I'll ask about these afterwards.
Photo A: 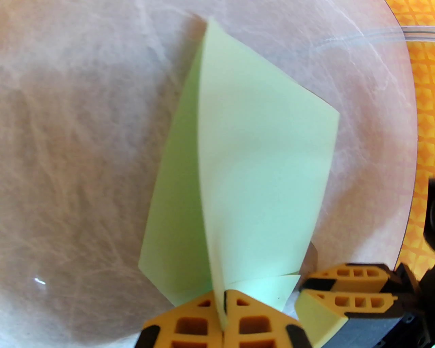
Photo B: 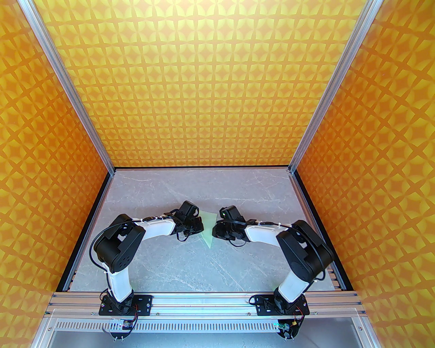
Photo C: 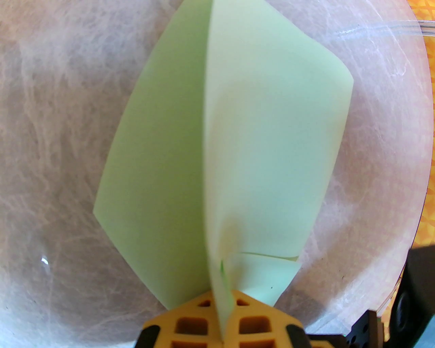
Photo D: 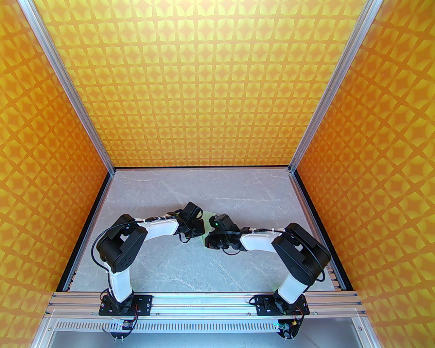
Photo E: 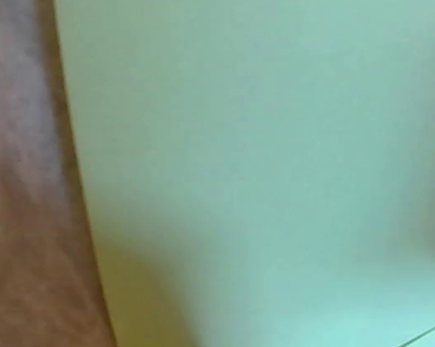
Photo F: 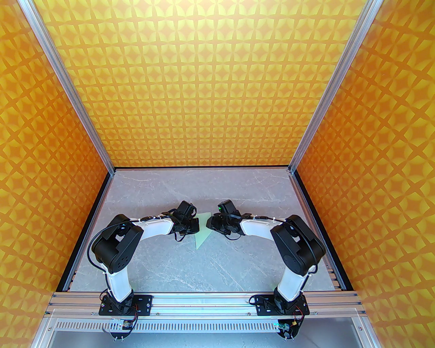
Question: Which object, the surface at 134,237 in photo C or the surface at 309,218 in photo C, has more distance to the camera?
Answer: the surface at 309,218 in photo C

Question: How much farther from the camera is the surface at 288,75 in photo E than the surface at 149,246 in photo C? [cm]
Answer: 2.1 centimeters

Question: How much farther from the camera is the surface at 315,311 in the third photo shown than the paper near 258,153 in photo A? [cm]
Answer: 5.4 centimeters

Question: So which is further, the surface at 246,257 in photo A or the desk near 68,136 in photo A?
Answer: the surface at 246,257 in photo A

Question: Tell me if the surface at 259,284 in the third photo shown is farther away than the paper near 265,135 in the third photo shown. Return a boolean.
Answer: true

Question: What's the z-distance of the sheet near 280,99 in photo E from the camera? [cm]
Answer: around 9.1 centimeters

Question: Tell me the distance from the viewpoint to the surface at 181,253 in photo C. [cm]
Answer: around 7.6 centimeters

